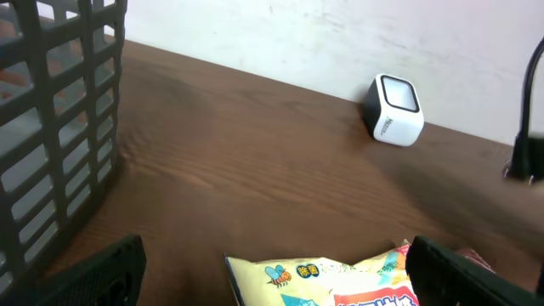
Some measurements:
alignment offset from the gripper's centerline to the basket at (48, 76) (meters; count right and up as positive)	[-0.104, 0.048]
